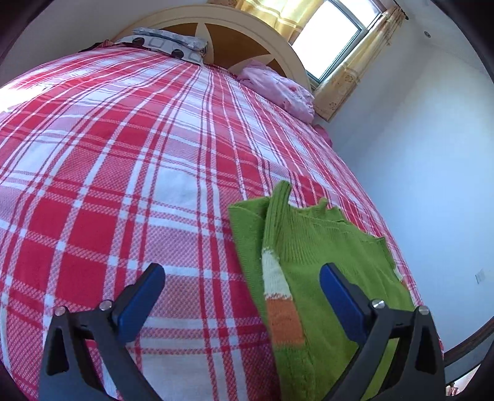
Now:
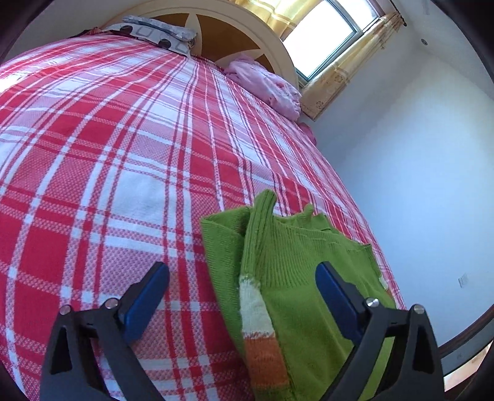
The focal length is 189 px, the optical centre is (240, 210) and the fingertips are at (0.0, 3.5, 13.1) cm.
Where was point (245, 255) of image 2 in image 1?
[266, 232]
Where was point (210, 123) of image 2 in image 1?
[230, 128]
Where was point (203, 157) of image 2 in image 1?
[226, 157]
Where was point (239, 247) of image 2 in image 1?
[260, 227]
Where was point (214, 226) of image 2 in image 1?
[240, 210]
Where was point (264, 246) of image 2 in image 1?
[282, 226]
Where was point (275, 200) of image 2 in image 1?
[290, 190]
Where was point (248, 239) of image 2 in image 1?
[268, 220]
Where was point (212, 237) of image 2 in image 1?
[238, 219]
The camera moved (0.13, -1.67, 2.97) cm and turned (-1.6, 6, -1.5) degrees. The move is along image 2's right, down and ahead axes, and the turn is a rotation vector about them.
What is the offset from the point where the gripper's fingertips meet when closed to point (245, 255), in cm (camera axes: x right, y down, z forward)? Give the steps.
Same point in image 1: (266, 232)
Lens distortion: small
Without the rotation = (266, 232) rotated by (1.6, -6, 1.5) degrees = (245, 227)
Parallax in y = 227 − 255 = -28 px
Pixels from centre = 227 − 210 = 17 px
Depth = (focal length × move down − pixels from centre × move ahead) / parallax = (189 × (-1.67) − 17 × 2.97) / (-28) = (-315.63 − 50.49) / (-28) = -366.12 / (-28) = 13.1 cm
Right of the camera = (x − centre x) × depth / focal length = (245 − 240) × 13.1 / 189 = 0.3 cm
Down from the camera = (y − centre y) × depth / focal length = (255 − 210) × 13.1 / 189 = 3.1 cm
Offset = (right, down, depth) − fingertips = (0.3, 3.1, 13.1) − (0.0, 3.5, 13.1) = (0.3, -0.4, 0.0) cm
Between the fingers? yes
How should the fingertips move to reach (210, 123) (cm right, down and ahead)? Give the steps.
Same point in image 1: (230, 128)
Lens distortion: small
Without the rotation = (230, 128) rotated by (1.6, -6, 1.5) degrees = (212, 120)
Parallax in y = 120 − 123 = -3 px, too small to triangulate
Depth by eye ≈ 30.0 cm
Right of the camera ≈ -5.3 cm
Down from the camera ≈ -15.1 cm
Offset = (right, down, depth) − fingertips = (-5.3, -15.1, 30.0) − (0.0, 3.5, 13.1) = (-5.3, -18.6, 16.9) cm
Between the fingers? no
